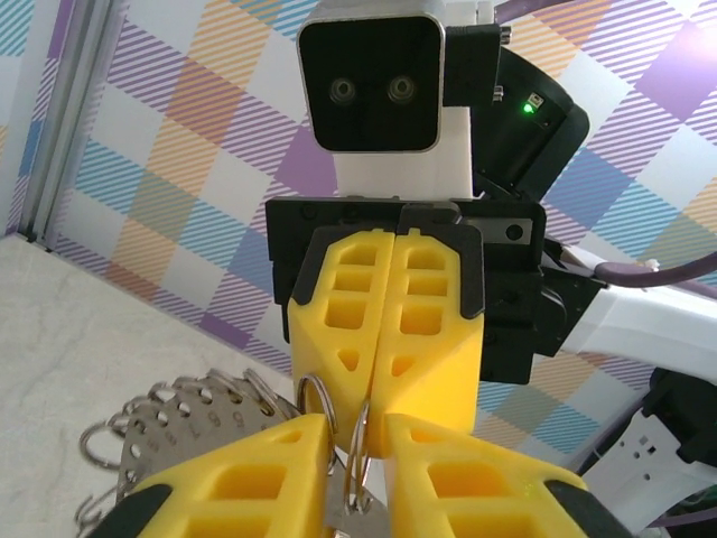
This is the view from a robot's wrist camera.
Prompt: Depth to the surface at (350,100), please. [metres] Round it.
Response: Approx. 0.14 m

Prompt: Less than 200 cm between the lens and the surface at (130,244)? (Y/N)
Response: Y

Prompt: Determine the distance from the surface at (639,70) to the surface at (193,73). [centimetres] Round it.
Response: Approx. 59 cm

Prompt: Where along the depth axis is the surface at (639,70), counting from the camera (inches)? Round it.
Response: Approx. 22 in

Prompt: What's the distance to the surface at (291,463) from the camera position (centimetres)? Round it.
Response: Approx. 7 cm

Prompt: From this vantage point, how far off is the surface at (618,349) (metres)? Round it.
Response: Approx. 0.28 m

